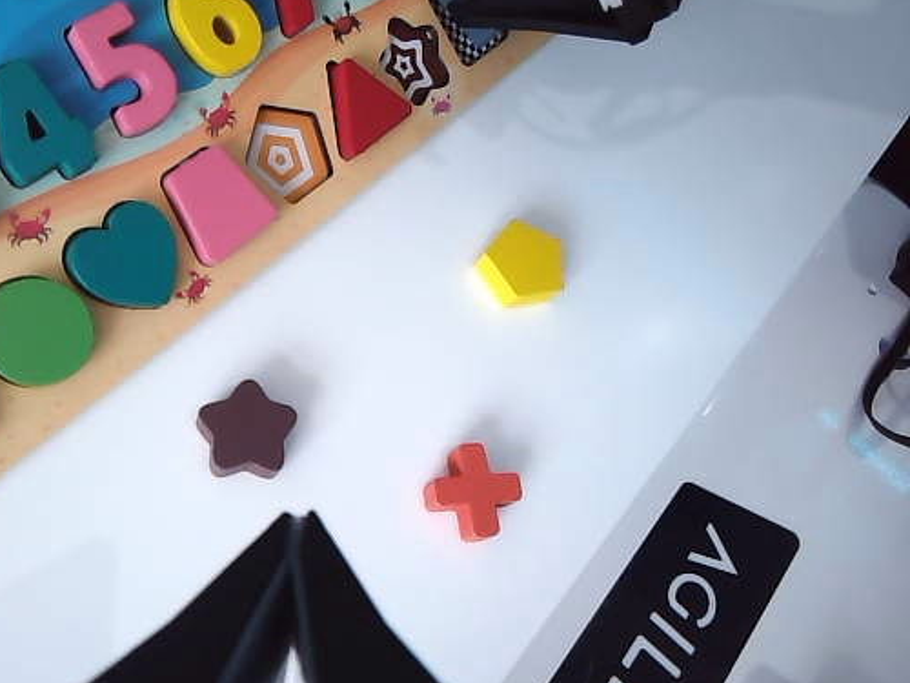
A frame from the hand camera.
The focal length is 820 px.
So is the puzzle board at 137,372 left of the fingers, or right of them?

For the puzzle board at 137,372, it's left.

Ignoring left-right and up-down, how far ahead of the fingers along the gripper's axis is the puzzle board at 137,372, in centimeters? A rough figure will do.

About 14 cm.

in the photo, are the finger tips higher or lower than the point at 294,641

The finger tips are higher in the photo.

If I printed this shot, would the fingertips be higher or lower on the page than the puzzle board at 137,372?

In the shot, the fingertips appear lower than the puzzle board at 137,372.

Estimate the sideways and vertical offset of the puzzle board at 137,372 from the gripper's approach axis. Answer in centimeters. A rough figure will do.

The gripper should go 7 cm left and 4 cm down.

